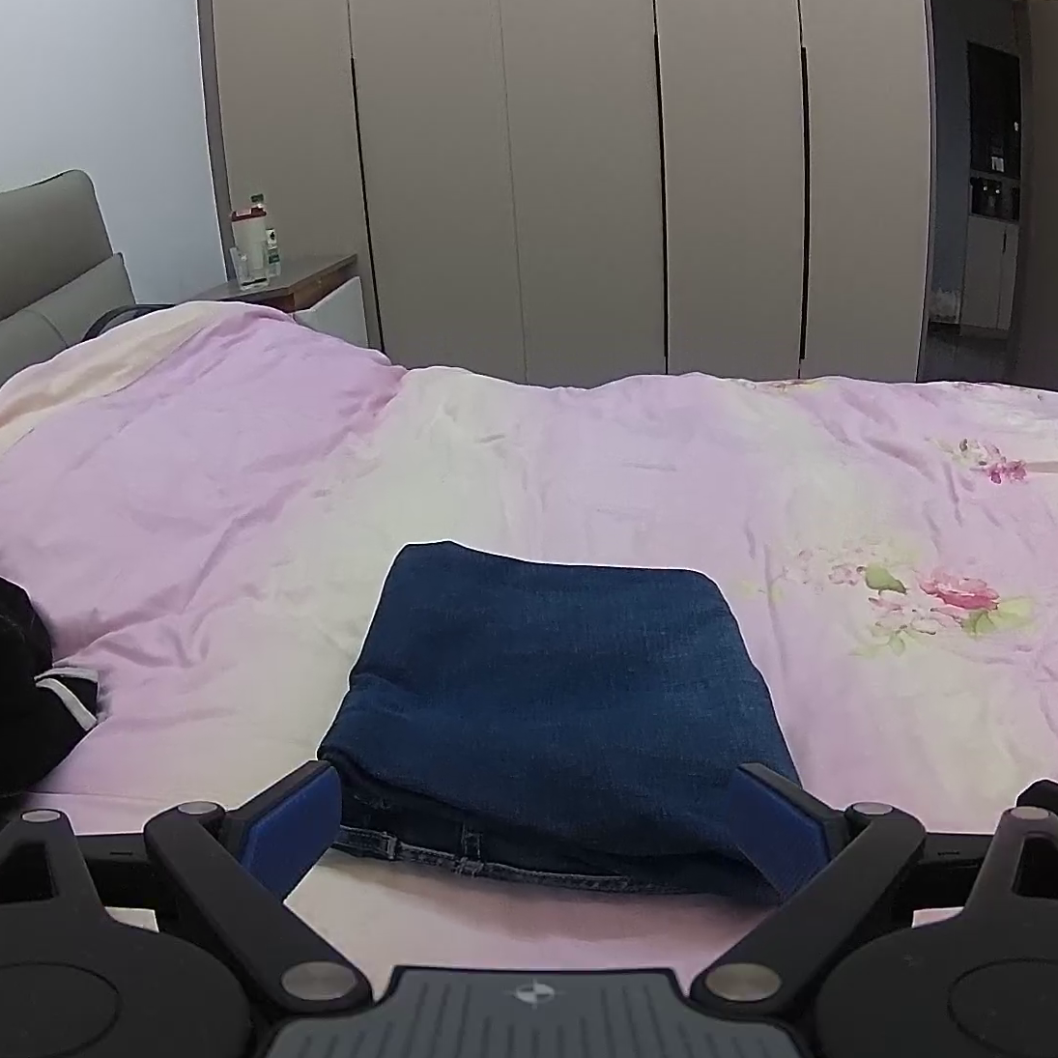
The estimated width of the pants is 26 cm.
Between the bed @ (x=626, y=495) and the pants @ (x=558, y=709), the distance is 35 cm.
The distance between the lens and the bed is 74 cm.
The pants have a depth from the camera of 44 cm.
